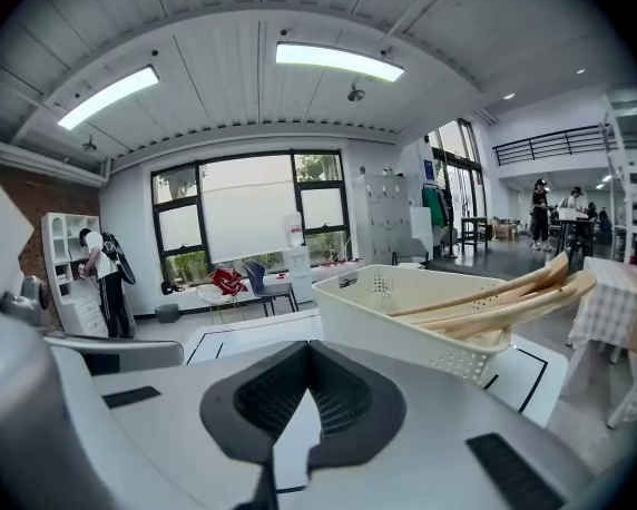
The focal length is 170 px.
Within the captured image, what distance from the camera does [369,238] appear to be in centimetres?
263.2

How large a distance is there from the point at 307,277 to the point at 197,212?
7.155ft

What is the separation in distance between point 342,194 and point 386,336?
126.41 inches

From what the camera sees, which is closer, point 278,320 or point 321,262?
point 278,320

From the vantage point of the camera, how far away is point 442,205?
9.656ft

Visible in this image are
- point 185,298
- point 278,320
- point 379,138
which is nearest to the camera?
point 278,320

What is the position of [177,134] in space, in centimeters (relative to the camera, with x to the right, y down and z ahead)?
(-219.7, -193.1, 182.0)

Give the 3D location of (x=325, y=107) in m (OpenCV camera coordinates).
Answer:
(0.130, -2.226, 2.074)

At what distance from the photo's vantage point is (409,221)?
9.031 ft

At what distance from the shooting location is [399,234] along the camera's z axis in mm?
2716

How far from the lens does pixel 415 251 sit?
7.667 ft

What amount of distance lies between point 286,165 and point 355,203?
142.1cm

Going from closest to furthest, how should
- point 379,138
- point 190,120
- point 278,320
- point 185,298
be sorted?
point 278,320 → point 190,120 → point 185,298 → point 379,138

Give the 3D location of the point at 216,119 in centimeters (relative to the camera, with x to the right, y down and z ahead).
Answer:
(-148.0, -201.5, 185.0)

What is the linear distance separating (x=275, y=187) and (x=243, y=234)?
1006mm

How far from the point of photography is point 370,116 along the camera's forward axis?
92.39 inches

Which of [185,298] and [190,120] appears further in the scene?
[185,298]

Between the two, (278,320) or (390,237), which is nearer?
(278,320)

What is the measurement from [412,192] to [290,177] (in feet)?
7.935

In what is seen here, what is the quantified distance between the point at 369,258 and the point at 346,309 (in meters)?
2.550

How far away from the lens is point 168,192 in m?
2.284

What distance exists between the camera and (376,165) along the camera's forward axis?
2964mm

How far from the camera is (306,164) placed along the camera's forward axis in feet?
9.566
